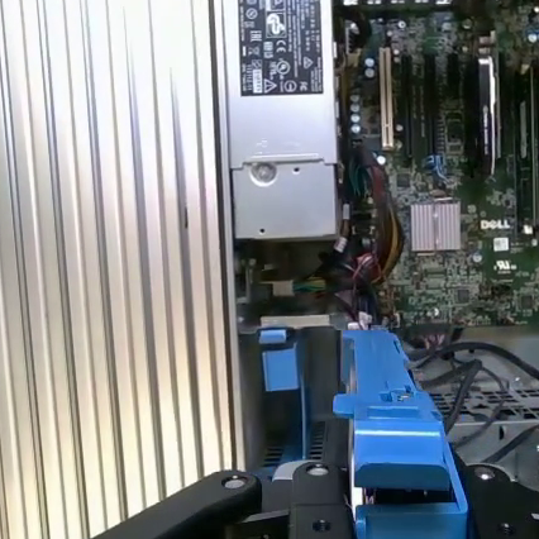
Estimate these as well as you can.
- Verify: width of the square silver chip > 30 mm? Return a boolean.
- True
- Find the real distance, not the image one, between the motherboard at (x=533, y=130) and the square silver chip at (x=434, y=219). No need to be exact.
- 120 mm.
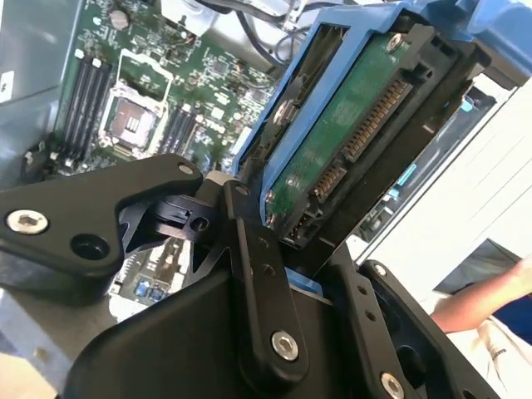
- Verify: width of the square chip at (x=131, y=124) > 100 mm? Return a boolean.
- False
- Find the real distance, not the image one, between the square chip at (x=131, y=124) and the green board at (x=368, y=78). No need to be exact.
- 417 mm.
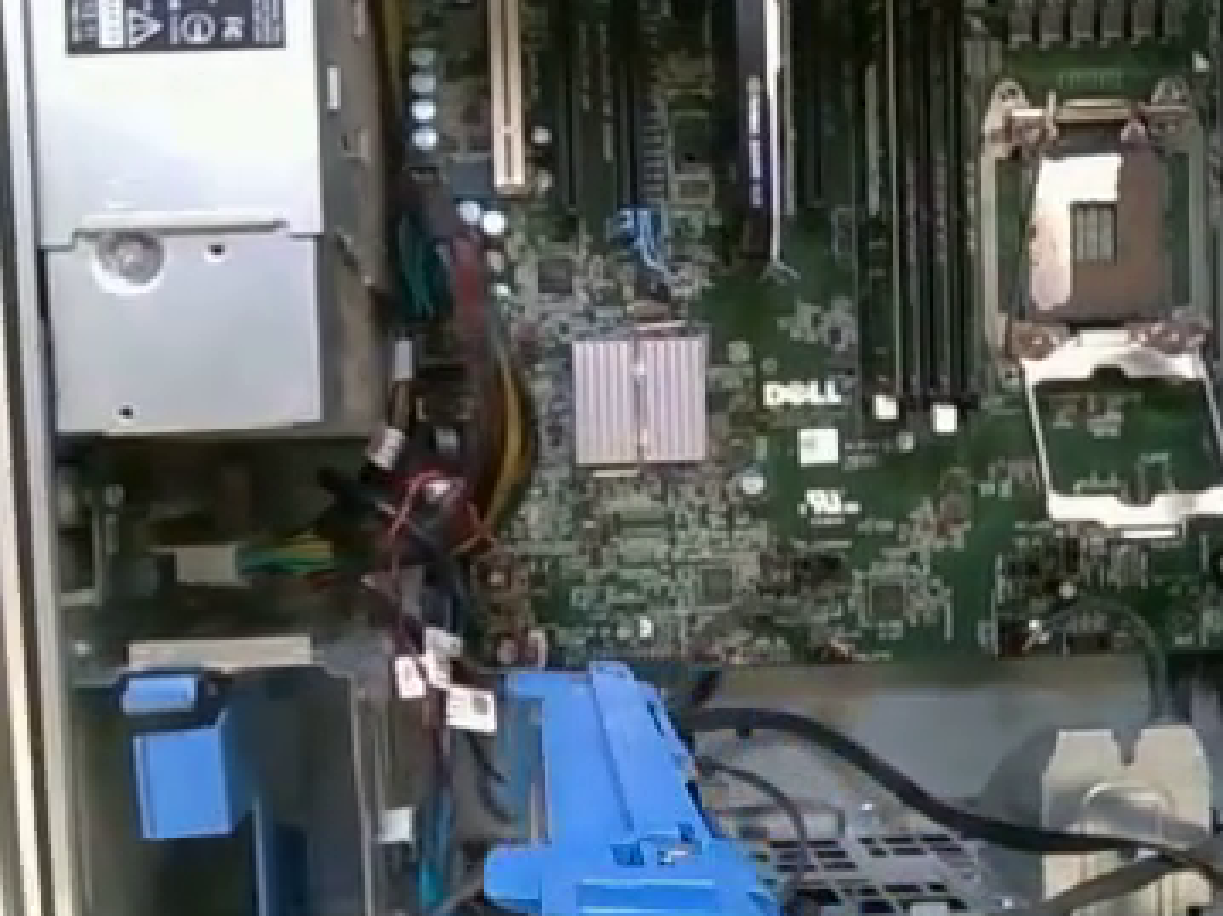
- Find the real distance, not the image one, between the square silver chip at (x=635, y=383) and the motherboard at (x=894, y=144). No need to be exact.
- 118 mm.
